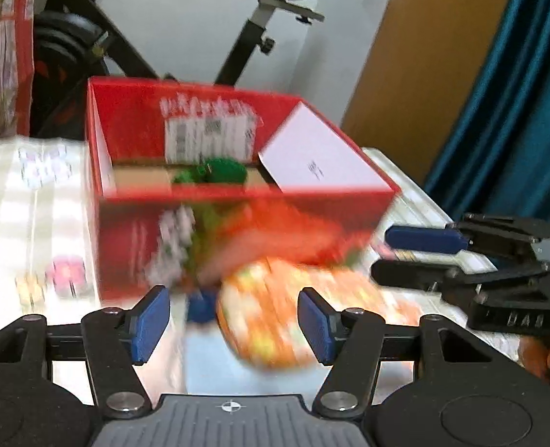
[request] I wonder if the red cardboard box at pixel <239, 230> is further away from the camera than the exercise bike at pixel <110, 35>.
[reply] No
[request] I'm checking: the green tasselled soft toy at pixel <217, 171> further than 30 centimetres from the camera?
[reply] Yes
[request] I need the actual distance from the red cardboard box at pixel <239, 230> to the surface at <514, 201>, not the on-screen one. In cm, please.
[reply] 76.0 centimetres
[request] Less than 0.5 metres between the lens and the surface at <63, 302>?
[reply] Yes
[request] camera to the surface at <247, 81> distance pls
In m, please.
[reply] 1.344 metres
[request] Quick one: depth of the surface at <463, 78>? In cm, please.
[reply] 80.4 centimetres
